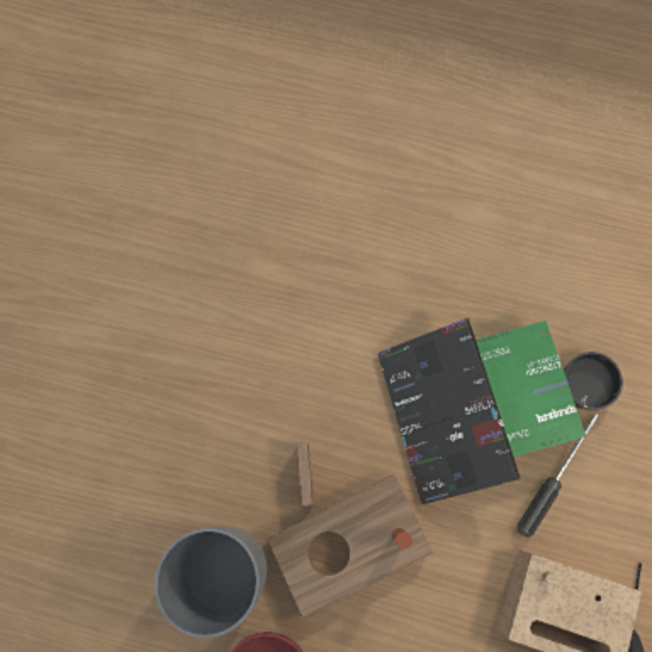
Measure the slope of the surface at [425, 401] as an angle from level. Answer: 34°
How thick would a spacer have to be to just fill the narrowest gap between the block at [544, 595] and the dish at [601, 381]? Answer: 14 cm
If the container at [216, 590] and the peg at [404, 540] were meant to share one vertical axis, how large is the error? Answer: 16 cm
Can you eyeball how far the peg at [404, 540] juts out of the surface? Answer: 6 cm
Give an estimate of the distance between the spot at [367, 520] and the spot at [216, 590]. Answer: 15 cm
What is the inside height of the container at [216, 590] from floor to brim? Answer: 9 cm
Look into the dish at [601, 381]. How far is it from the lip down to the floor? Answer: 2 cm
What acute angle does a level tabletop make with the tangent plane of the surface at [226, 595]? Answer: 0°
